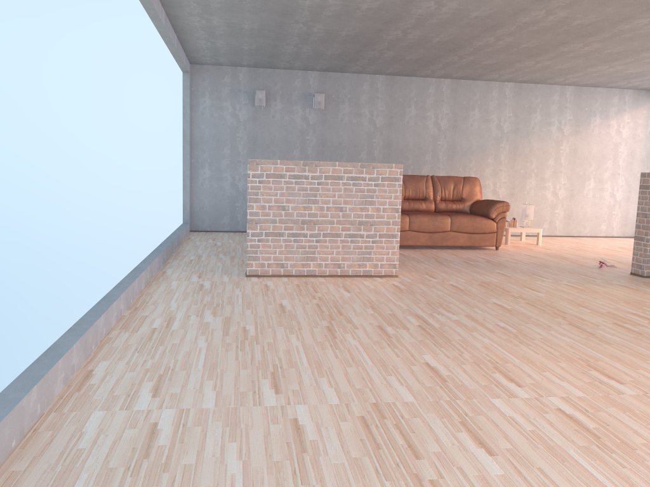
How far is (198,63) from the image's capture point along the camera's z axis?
26.9 ft

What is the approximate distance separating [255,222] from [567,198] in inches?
252

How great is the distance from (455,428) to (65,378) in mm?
1675

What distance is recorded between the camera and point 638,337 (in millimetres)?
3518

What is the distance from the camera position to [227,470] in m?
1.81

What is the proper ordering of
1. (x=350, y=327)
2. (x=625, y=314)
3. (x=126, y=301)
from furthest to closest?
(x=625, y=314), (x=126, y=301), (x=350, y=327)

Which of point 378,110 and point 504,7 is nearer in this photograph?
point 504,7

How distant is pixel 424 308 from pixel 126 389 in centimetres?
230

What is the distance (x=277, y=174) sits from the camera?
5.01 metres

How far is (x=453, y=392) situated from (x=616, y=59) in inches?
246

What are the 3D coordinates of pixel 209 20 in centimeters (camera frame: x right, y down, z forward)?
(-119, -229, 578)

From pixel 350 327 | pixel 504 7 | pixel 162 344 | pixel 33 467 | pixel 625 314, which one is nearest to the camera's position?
pixel 33 467

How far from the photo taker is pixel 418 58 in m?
7.35

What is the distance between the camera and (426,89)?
28.9 feet

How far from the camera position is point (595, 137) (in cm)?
932

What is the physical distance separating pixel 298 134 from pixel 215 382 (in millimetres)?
6458

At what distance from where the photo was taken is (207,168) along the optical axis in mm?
8465

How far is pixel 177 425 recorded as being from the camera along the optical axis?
2.12m

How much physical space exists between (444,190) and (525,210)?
1334 mm

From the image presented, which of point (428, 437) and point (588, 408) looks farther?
point (588, 408)

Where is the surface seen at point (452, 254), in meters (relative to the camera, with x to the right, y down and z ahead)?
(1.57, 0.14, 6.94)

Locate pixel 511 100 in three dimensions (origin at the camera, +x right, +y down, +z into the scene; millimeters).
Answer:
(2997, -2295, 9023)

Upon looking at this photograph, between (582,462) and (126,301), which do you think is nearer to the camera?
(582,462)
